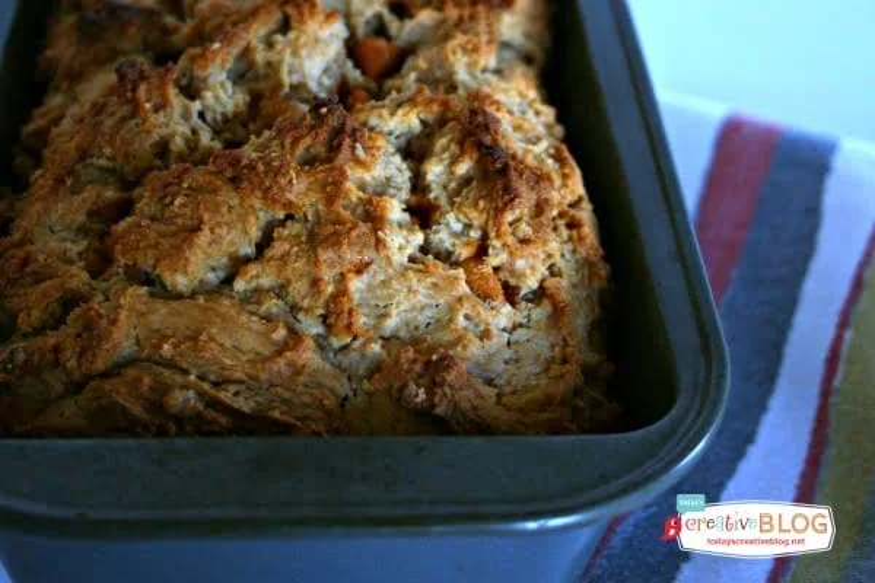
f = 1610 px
The range from the camera to pixel (127, 500) is 10 in.
In this photo, of the butterscotch chip at (376, 57) and pixel (134, 311), the one closer to the camera is pixel (134, 311).
From where the picture was taken, pixel (25, 449) is about 10 in away.
Going straight from pixel (470, 308) to the butterscotch chip at (376, 57) covers 3 in.
From where the picture was taken, pixel (470, 308) is about 11 in away.
